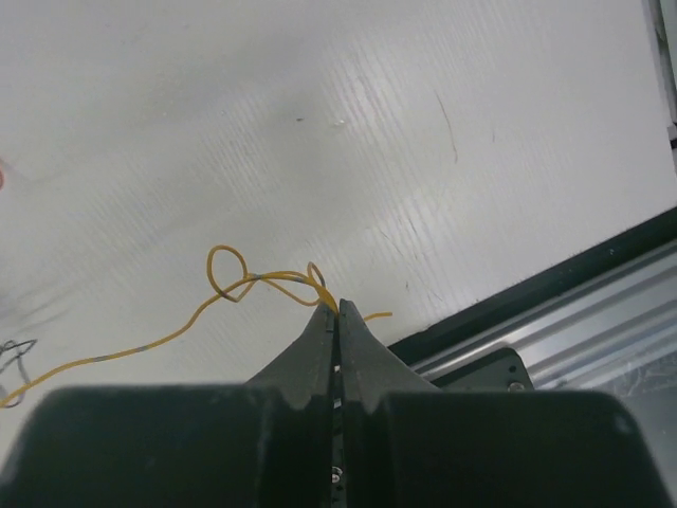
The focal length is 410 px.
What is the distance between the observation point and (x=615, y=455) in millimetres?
30

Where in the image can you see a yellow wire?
(243, 284)

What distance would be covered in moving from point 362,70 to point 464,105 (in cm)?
7.0

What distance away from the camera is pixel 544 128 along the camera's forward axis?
0.273m

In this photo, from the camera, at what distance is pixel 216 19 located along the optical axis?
0.780 ft

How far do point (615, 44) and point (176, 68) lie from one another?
273 mm

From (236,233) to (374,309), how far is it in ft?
0.382

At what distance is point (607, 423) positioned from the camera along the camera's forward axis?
31 millimetres

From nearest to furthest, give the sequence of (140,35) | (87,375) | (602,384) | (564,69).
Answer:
(140,35) → (564,69) → (87,375) → (602,384)

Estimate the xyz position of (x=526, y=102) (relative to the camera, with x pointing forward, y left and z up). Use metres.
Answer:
(0.266, -0.121, 0.103)

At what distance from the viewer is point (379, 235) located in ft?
0.960

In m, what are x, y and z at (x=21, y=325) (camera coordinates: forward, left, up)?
(0.299, 0.233, -0.048)

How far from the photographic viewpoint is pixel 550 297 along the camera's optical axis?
32.8 centimetres

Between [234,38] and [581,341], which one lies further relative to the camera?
[581,341]

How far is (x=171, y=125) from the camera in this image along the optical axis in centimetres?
25.7

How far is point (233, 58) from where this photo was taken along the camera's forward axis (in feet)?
0.806

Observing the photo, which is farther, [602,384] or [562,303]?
[602,384]

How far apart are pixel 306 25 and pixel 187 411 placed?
25.8 centimetres
